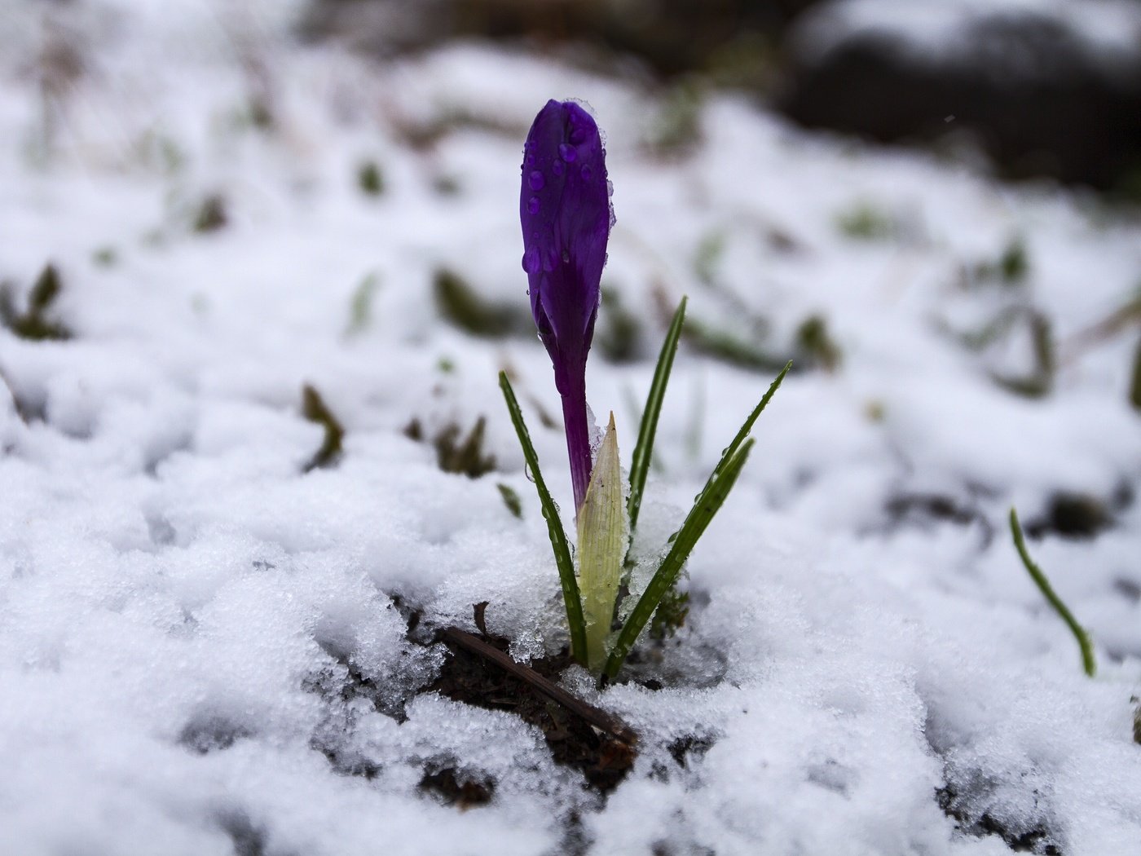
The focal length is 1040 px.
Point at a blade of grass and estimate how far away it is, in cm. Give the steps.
Position in the image: (550, 527)
Edges: (504, 372), (584, 664)
Size in the image = √((584 − 504)² + (664 − 372)²) = 303 px
Physical size ≈ 5.1 cm
Depth = focal length × physical size ÷ size in the image = 1040 × 5.1 ÷ 303 = 17.5 cm
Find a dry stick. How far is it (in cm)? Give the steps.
Position in the image: (544, 684)
Edges: (445, 629), (636, 741)
Size in the image = √((636 − 445)² + (741 − 629)²) = 221 px
Physical size ≈ 3.8 cm
Depth = focal length × physical size ÷ size in the image = 1040 × 3.8 ÷ 221 = 17.9 cm
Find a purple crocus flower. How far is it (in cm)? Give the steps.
Position in the image: (567, 254)
Edges: (561, 104), (578, 508)
Size in the image = √((578 − 561)² + (508 − 104)²) = 404 px
Physical size ≈ 6.6 cm
Depth = focal length × physical size ÷ size in the image = 1040 × 6.6 ÷ 404 = 17.0 cm
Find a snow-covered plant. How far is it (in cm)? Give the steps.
Position in the image: (568, 338)
Edges: (555, 100), (614, 676)
Size in the image = √((614 − 555)² + (676 − 100)²) = 579 px
Physical size ≈ 9.8 cm
Depth = focal length × physical size ÷ size in the image = 1040 × 9.8 ÷ 579 = 17.6 cm
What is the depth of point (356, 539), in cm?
19.9
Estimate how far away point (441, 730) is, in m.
0.171
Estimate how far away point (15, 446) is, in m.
0.218
